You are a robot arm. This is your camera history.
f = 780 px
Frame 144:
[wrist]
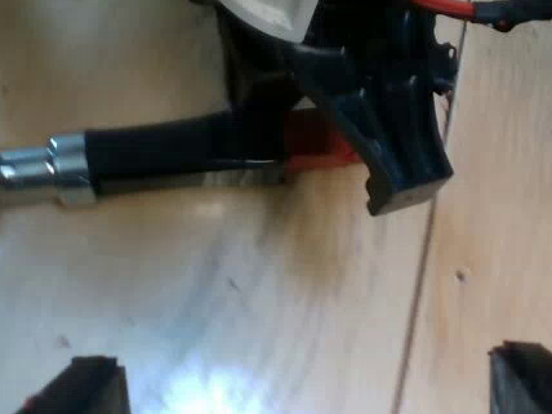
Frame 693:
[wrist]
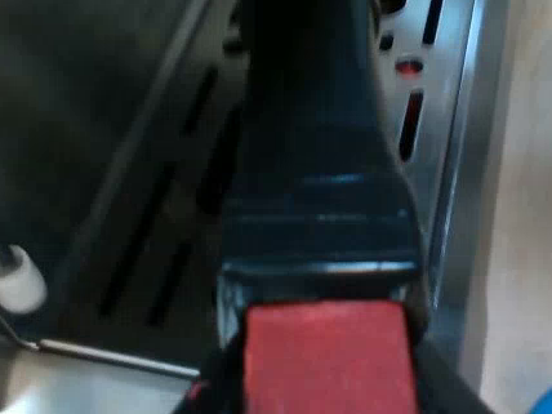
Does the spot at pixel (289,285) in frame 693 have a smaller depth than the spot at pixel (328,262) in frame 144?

yes

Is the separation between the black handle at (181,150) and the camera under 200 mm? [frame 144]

no

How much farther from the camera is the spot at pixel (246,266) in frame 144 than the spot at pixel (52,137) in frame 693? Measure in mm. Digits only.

68

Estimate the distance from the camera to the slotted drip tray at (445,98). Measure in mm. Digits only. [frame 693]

287

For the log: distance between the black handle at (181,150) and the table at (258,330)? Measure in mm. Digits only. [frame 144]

73

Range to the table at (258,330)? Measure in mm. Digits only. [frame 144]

291

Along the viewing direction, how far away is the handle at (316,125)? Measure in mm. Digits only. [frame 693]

116

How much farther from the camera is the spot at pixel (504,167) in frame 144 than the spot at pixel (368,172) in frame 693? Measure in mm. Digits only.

230

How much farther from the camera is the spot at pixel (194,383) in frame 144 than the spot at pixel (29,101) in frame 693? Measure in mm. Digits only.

63

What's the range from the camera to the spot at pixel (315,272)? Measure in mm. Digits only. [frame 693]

95

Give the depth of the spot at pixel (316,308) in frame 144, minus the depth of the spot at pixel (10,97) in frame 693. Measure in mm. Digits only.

90

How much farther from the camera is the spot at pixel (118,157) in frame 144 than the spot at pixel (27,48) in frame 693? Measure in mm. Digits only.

70

